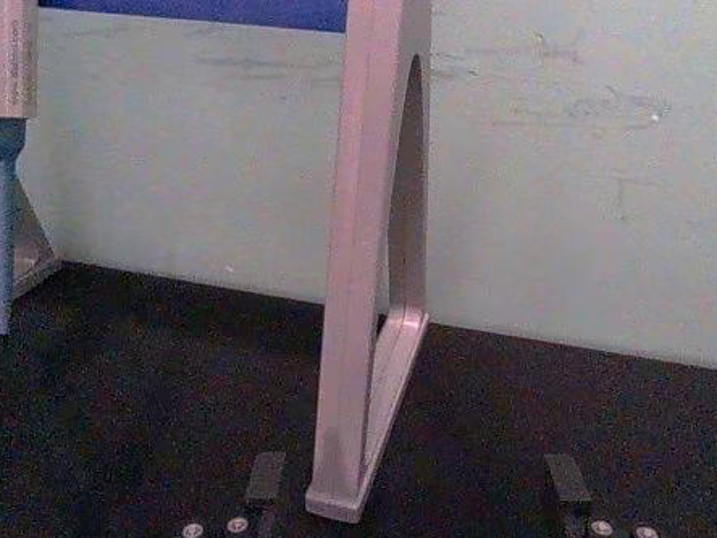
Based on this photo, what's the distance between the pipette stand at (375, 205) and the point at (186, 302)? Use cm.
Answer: The point at (186, 302) lies at a distance from the pipette stand at (375, 205) of about 24.0 cm.
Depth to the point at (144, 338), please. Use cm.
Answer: The camera depth at the point at (144, 338) is 41.1 cm.
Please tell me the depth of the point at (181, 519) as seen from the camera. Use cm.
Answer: The point at (181, 519) lies at roughly 29.2 cm from the camera.
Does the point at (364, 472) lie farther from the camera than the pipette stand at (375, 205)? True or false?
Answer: True.
